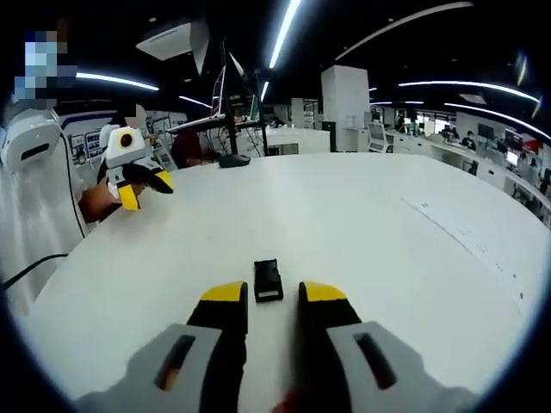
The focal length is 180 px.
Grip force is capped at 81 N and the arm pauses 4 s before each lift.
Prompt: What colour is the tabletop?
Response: White

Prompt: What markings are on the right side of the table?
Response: Small dark specks and a faint line

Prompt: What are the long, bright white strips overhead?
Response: Ceiling lights

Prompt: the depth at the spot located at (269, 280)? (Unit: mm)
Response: 129 millimetres.

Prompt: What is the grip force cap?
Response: The grip force is capped at 81 N.

